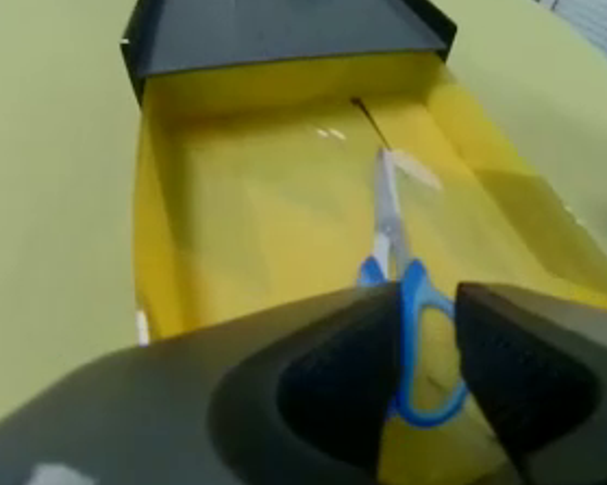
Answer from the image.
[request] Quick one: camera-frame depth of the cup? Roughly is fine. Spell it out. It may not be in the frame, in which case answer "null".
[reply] null
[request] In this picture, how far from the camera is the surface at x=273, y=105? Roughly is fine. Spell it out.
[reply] Twenty-two centimetres.
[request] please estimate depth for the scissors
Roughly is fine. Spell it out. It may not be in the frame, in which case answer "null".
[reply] Nineteen centimetres.
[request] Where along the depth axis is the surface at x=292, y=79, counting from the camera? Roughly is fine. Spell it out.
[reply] Twenty centimetres.
